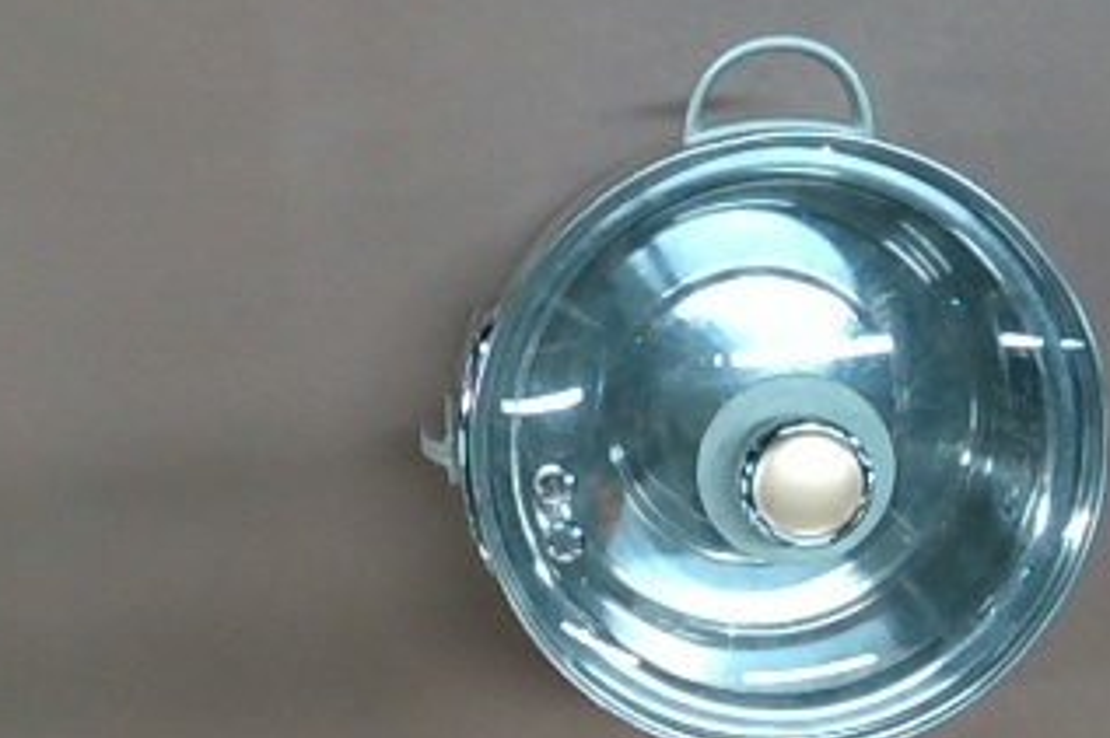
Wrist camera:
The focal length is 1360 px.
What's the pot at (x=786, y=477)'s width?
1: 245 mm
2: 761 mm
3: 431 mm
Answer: 1
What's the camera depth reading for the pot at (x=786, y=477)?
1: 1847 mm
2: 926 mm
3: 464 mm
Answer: 3
